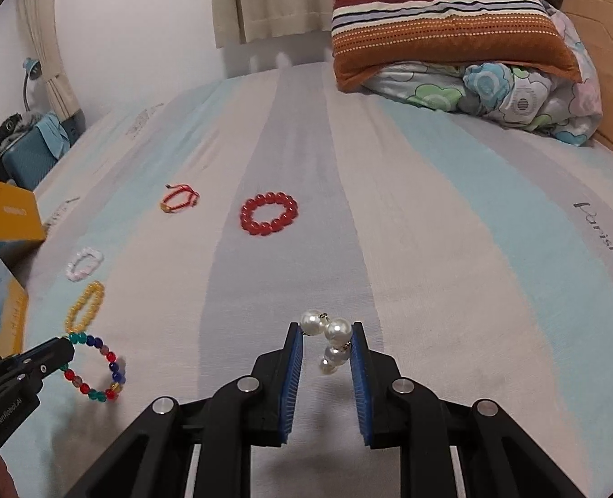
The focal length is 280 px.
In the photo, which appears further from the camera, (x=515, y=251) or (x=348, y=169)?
(x=348, y=169)

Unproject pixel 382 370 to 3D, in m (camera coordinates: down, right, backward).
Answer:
(0.039, 0.024, -0.081)

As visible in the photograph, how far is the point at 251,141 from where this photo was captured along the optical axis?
52.0 centimetres

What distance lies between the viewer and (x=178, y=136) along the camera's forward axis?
0.634m

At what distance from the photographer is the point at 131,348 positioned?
0.697 ft

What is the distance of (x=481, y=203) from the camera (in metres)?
0.293

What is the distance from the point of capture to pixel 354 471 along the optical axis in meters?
0.132

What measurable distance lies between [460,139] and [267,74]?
2.547 ft

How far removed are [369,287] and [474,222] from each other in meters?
0.154

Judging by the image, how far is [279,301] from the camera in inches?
9.24

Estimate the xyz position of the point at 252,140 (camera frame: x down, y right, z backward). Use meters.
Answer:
(-0.218, -0.111, -0.524)

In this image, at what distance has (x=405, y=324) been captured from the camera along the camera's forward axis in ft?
0.662

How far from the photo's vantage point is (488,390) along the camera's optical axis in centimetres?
15.0

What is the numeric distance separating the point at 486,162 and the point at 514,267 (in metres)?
0.236

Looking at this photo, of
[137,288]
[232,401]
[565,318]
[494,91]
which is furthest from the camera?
[494,91]

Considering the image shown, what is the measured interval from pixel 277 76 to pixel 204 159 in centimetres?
59.4

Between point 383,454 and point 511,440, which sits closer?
point 511,440
